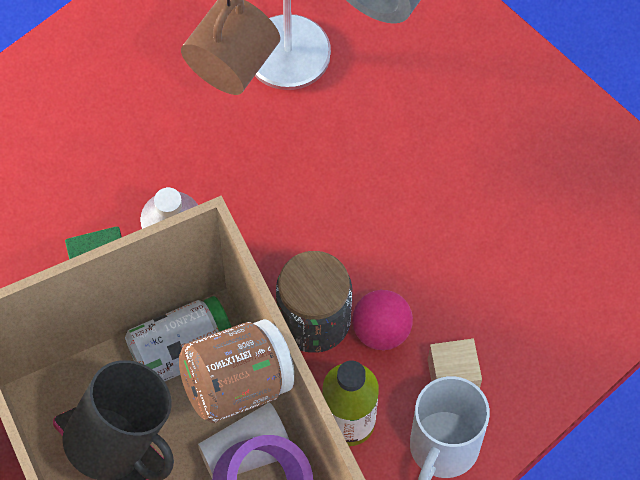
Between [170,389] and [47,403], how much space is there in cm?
14.1

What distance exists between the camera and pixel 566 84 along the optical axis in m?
2.05

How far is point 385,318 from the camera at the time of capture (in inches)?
72.56

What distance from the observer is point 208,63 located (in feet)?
6.03

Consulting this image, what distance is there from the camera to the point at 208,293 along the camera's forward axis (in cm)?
191.6

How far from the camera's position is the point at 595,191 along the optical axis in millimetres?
1988

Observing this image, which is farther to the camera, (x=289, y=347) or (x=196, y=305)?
(x=196, y=305)

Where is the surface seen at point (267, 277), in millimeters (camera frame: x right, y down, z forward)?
(-62, 44, 1938)

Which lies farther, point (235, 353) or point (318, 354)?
point (318, 354)

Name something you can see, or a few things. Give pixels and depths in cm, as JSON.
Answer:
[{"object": "jar", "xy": [315, 300], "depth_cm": 180.5}]

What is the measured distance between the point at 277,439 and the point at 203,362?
0.16 m

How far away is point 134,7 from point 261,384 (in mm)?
657

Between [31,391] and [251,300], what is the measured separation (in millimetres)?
297

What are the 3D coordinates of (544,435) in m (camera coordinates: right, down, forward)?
(0.255, 0.222, 1.856)

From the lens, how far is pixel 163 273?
181.3 centimetres

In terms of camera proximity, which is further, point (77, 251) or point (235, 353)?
point (77, 251)

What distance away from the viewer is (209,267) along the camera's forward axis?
185.5 centimetres

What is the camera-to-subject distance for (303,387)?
167.0cm
